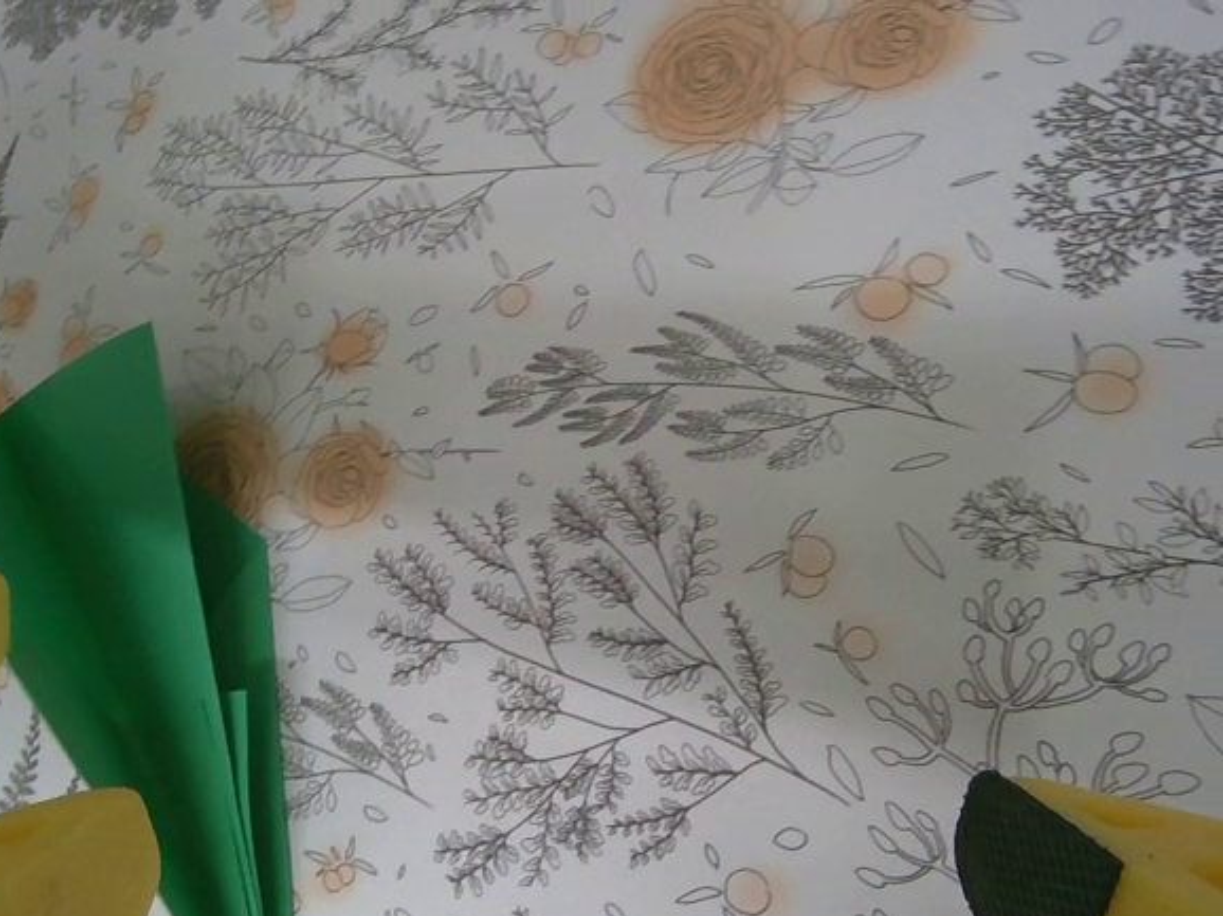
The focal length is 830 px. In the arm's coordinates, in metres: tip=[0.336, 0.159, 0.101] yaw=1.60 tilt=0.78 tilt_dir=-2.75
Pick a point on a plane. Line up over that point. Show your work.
Plane: at (136, 635)
Spot straight below the gripper: (698, 783)
Offset right in the picture ≈ -0.137 m
Offset up in the picture ≈ 0.036 m
Picture right, in the arm's axes = (cos(yaw), sin(yaw)) = (cos(1.60), sin(1.60)) = (-0.029, 1.000)
Picture up, in the arm's axes = (-sin(yaw), cos(yaw)) = (-1.000, -0.029)
Move = offset right * picture right + offset up * picture up = -0.137 * (-0.029, 1.000) + 0.036 * (-1.000, -0.029) = (-0.032, -0.138) m
New position = tip + move = (0.336, 0.159) + (-0.032, -0.138) = (0.304, 0.021) m
Length of the move = sqrt((-0.032)^2 + (-0.138)^2) = 0.142 m
Lined up to begin with (within 0.02 m)? 0.142 >= 0.02, so no
